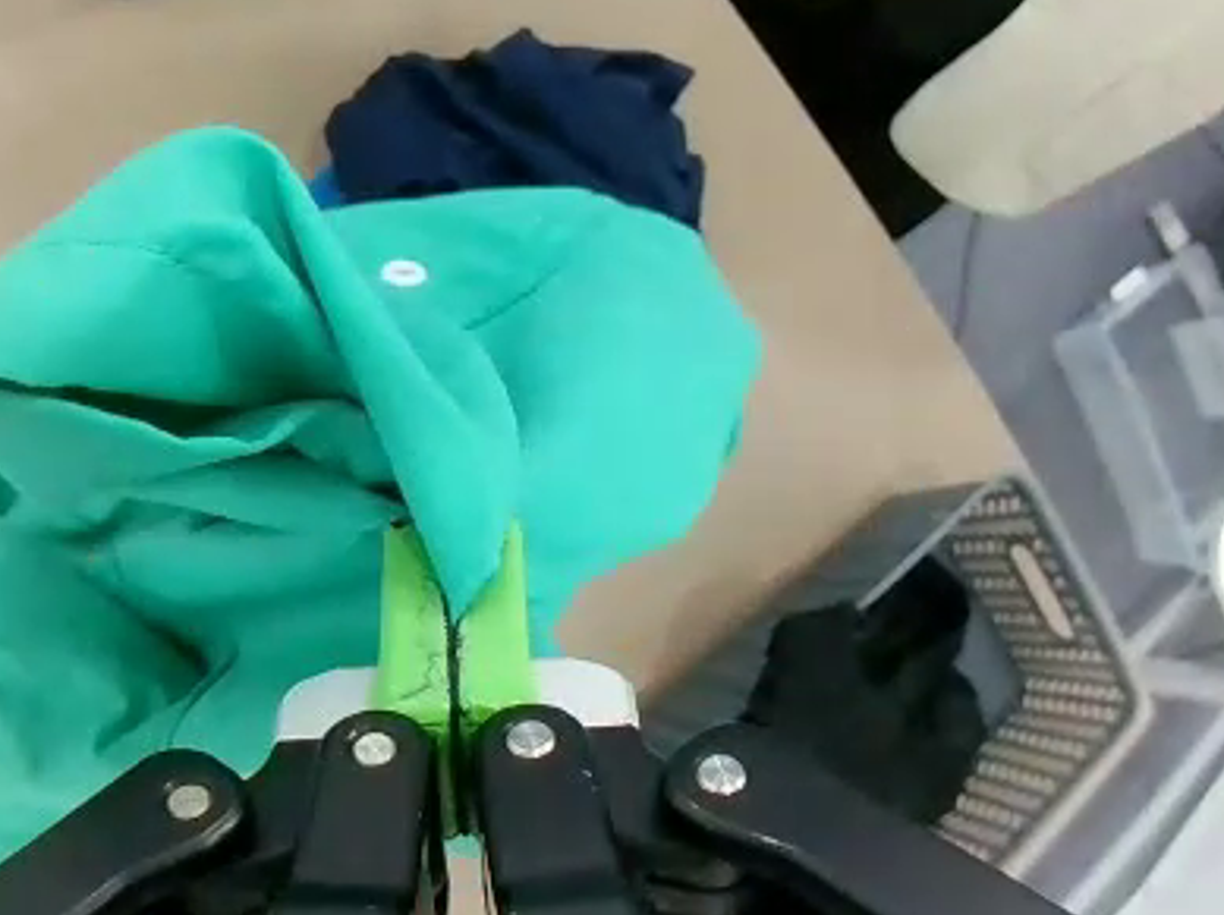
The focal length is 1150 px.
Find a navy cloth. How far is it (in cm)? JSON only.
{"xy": [523, 111], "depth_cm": 64.6}
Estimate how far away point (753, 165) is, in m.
0.80
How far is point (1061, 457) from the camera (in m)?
1.91
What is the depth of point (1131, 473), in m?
1.87
